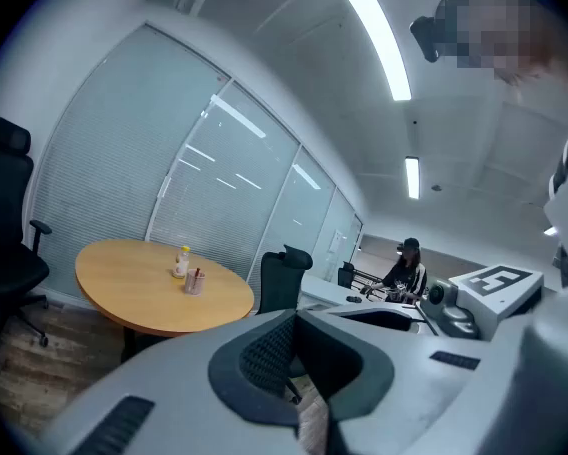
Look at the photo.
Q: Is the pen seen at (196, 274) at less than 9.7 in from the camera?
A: No.
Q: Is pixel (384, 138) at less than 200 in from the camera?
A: Yes.
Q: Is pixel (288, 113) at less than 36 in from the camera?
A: No.
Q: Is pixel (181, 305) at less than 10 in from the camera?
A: No.
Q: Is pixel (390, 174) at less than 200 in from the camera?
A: Yes.
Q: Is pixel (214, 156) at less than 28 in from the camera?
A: No.
